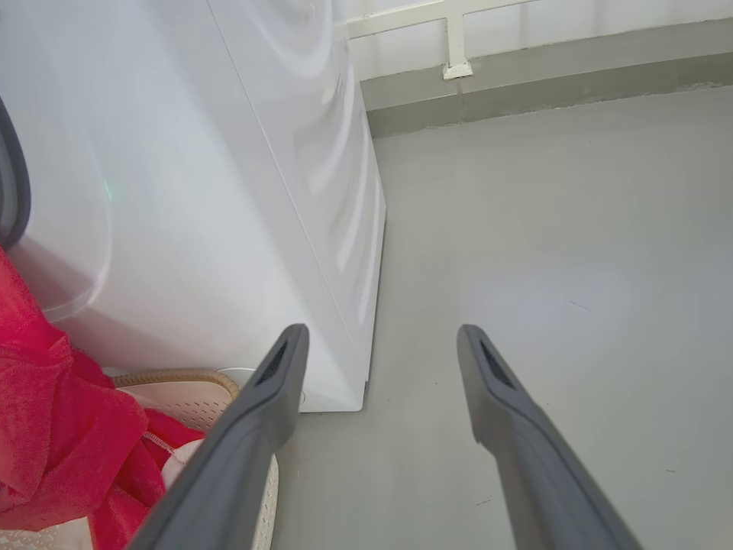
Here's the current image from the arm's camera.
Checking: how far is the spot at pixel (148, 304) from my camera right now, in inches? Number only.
13.1
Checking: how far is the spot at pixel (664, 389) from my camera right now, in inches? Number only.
16.5
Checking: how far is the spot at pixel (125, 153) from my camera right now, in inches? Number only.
9.0
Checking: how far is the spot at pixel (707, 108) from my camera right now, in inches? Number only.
32.1
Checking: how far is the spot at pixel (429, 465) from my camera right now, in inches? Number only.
16.3
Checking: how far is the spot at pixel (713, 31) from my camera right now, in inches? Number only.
37.1
